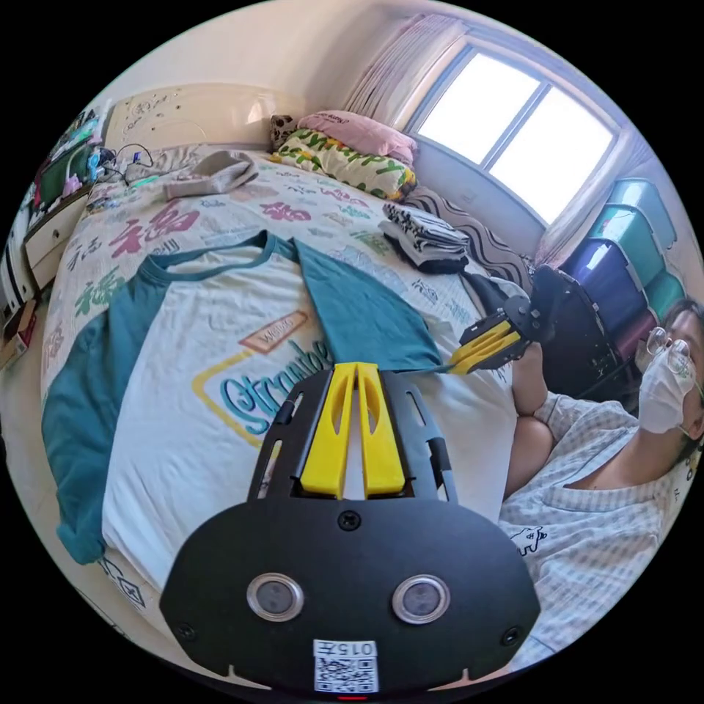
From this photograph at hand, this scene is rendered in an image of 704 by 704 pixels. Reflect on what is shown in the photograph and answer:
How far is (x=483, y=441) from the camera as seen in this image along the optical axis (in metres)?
0.261

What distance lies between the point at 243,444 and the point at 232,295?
170mm

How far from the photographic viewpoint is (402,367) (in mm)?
267

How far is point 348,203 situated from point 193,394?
2.465 ft

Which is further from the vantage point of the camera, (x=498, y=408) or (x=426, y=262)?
(x=426, y=262)

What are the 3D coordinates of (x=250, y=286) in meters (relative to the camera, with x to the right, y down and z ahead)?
(-0.134, -0.092, 0.233)

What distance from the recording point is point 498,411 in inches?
12.36

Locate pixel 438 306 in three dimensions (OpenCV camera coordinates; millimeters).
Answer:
(180, -113, 421)

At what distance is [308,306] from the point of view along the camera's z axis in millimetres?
256

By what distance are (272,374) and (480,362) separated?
236 mm

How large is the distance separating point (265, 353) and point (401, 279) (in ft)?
1.081

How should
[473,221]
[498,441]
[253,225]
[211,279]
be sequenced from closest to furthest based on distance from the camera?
[211,279] → [498,441] → [253,225] → [473,221]

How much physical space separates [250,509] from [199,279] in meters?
0.275

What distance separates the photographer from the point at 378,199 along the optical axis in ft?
2.934

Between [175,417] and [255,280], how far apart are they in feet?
0.619

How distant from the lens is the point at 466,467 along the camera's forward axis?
0.731ft

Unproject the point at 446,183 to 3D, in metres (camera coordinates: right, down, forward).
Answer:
(0.654, -1.263, 1.079)

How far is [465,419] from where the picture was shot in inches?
10.61

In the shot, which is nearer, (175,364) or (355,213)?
(175,364)

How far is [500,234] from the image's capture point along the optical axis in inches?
42.90

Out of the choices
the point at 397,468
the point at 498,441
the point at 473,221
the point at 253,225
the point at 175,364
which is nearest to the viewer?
the point at 397,468

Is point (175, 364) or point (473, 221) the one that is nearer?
point (175, 364)

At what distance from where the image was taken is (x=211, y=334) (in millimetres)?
185
